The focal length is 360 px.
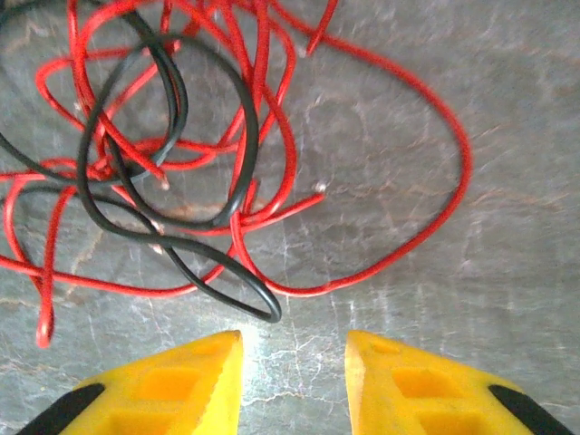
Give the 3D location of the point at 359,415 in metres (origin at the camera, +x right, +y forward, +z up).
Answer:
(0.014, 0.077, -0.044)

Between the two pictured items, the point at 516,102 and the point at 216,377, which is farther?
the point at 516,102

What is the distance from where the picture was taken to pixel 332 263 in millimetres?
146

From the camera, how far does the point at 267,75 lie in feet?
0.48

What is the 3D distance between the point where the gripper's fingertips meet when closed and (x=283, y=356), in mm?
63

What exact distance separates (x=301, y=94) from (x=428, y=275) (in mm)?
89

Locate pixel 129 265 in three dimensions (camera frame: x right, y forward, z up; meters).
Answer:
(-0.074, 0.158, -0.023)

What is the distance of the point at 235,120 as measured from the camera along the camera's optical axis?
0.470 ft

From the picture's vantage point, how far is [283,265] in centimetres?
14.9

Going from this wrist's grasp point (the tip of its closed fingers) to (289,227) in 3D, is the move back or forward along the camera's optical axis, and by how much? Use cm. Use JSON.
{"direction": "forward", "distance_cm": 5.4}

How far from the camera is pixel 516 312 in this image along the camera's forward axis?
137 mm

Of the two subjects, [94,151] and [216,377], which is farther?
[94,151]

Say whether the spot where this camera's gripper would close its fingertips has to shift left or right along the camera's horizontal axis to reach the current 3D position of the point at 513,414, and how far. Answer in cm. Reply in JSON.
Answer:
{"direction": "right", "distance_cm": 3.4}

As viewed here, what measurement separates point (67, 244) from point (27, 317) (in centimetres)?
4.2

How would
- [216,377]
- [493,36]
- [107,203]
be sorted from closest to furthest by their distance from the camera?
1. [216,377]
2. [493,36]
3. [107,203]

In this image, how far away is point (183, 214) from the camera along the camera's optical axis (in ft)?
0.50

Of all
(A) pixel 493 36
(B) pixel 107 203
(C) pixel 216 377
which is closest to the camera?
(C) pixel 216 377

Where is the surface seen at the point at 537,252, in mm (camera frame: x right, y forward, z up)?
(94, 135, -15)

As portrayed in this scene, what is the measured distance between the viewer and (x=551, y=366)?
13.6 centimetres

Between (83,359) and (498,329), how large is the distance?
0.597 ft

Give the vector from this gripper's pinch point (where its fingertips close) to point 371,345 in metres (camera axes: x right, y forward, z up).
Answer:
(0.017, -0.013, 0.006)

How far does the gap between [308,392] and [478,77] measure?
144 mm

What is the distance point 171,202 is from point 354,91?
9.0cm

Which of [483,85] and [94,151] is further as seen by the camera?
[94,151]

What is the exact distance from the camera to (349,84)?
0.463ft

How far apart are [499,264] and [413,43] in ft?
0.30

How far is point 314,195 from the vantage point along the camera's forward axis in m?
0.14
